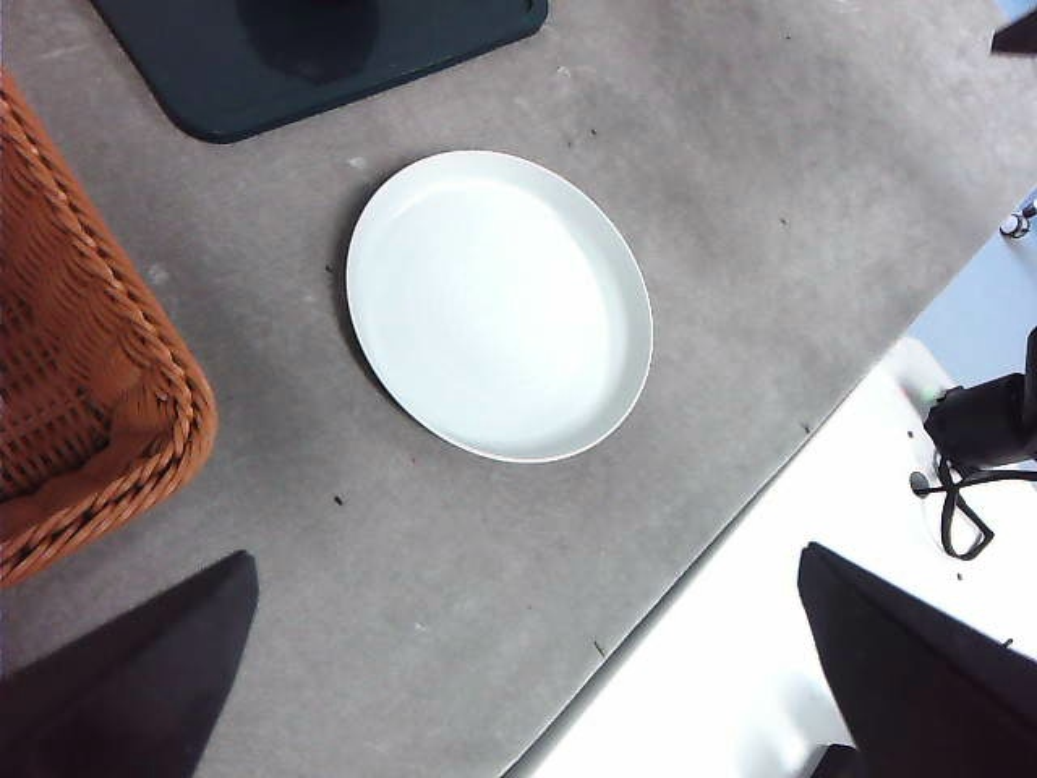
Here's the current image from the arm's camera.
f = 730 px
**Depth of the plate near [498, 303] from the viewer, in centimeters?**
Around 42.3 centimeters.

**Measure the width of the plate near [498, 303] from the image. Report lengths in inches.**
7.4 inches or so.

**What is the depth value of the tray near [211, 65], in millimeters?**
It's about 385 millimeters away.

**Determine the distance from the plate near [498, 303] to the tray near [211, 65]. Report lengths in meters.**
Close to 0.193 meters.

